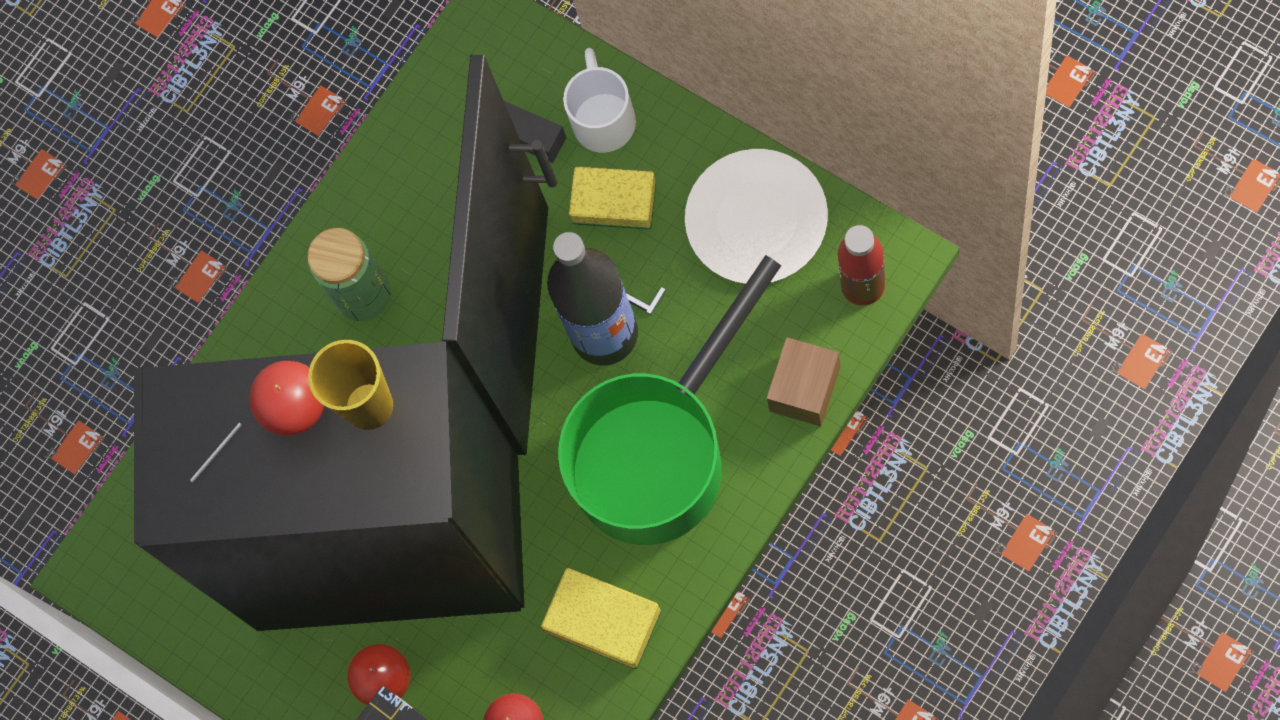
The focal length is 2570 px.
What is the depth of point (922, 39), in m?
2.764
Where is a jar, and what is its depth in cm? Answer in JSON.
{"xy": [349, 274], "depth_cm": 276.7}
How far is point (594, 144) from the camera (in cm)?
291.0
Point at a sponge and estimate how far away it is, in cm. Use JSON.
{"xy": [612, 198], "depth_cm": 288.0}
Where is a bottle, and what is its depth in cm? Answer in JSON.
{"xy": [861, 266], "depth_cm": 273.2}
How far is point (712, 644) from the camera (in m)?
3.592
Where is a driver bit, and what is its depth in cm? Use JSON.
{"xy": [215, 452], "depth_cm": 240.8}
